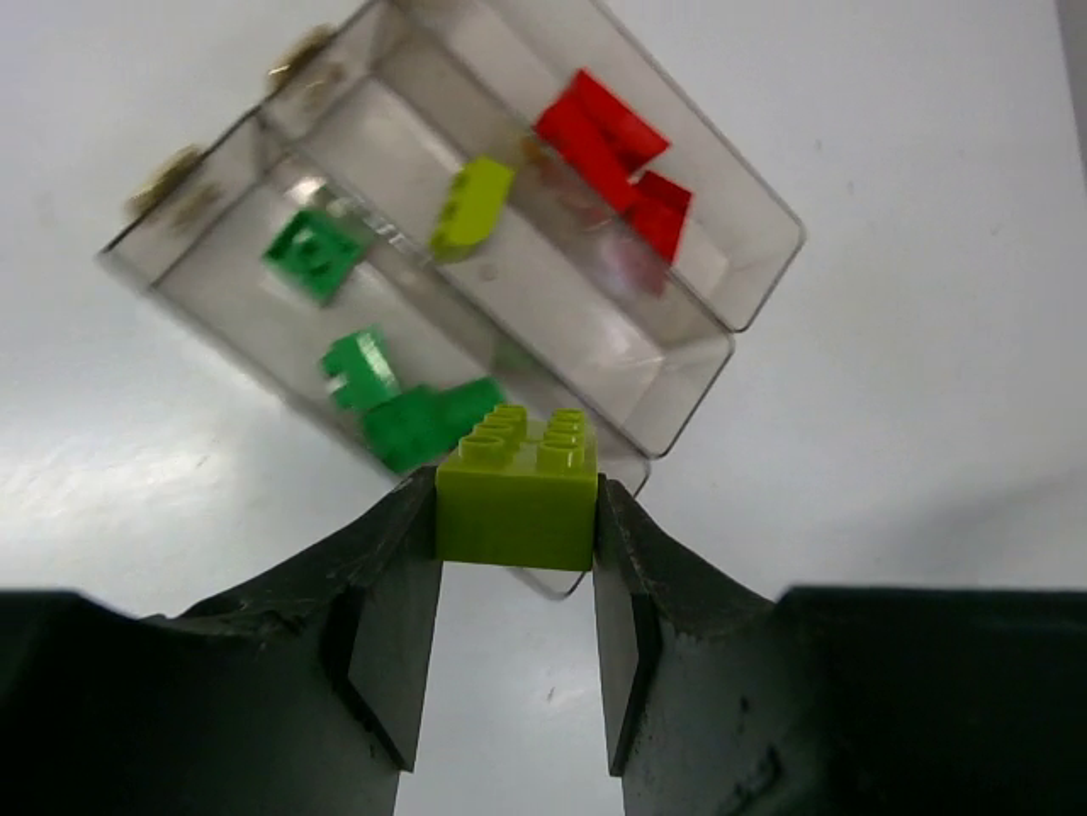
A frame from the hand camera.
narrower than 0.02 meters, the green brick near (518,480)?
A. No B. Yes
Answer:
A
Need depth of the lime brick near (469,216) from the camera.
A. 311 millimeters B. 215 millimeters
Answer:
A
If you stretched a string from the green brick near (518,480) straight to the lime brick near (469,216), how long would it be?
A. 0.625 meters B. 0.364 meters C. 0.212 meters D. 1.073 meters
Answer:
C
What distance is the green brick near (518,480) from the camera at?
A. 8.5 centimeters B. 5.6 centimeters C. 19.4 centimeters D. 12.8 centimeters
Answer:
D
